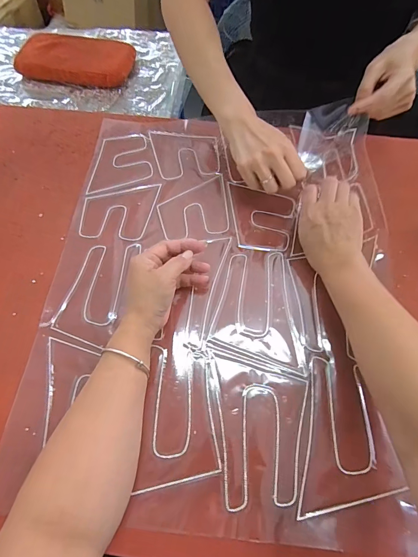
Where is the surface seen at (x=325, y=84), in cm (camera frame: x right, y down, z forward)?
(26.6, -44.1, 78.0)

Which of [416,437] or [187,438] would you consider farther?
[187,438]

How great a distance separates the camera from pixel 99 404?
335 mm

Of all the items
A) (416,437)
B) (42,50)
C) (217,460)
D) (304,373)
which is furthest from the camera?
(42,50)

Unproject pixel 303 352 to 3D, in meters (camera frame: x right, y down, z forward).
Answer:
(0.112, 0.089, 0.409)

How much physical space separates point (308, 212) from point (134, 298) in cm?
23.6

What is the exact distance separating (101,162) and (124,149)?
1.73 inches

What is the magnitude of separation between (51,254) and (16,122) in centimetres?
26.8

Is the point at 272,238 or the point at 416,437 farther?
the point at 272,238

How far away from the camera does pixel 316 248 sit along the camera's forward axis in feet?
1.400

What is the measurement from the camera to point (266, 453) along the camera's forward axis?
0.366m

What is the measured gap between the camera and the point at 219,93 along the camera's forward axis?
0.481m

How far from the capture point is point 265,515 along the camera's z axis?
341 mm

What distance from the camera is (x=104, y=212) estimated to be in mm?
504

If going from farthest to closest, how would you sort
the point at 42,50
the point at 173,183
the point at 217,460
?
the point at 42,50 → the point at 173,183 → the point at 217,460

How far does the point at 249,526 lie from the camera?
33.7 cm

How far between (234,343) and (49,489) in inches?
9.10

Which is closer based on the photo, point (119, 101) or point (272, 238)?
point (272, 238)

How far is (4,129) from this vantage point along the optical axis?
1.863 ft

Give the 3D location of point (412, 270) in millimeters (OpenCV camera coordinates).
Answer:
(270, -10, 455)

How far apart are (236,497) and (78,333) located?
0.257m

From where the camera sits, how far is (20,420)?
1.251 feet

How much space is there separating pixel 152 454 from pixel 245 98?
1.497 ft
